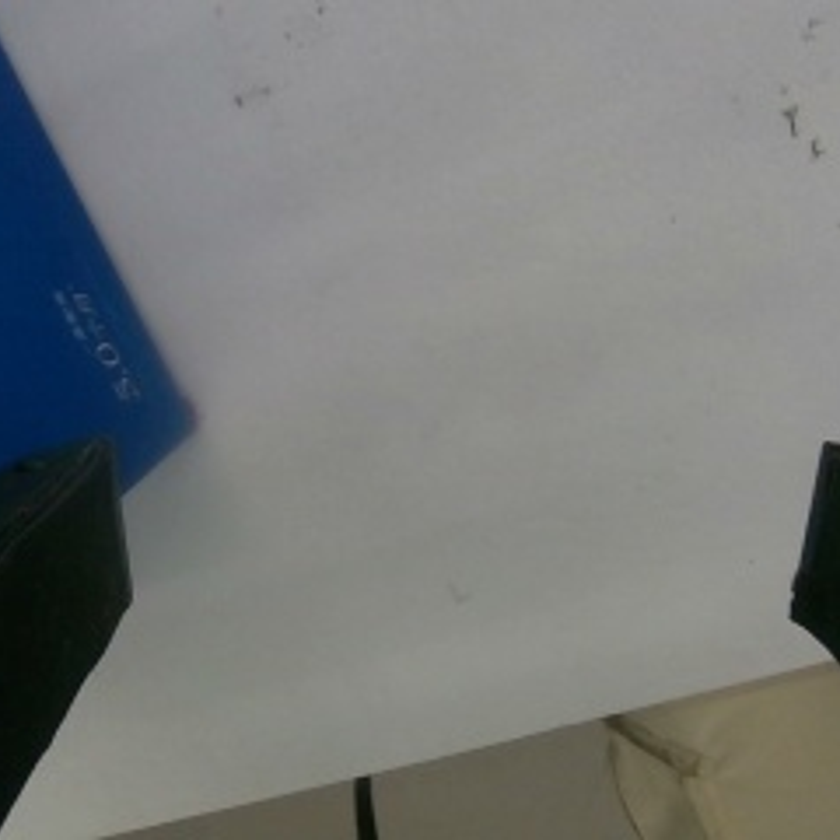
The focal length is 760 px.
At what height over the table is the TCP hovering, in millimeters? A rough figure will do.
About 115 mm.
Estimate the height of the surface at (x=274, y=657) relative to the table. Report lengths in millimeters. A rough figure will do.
About 0 mm.
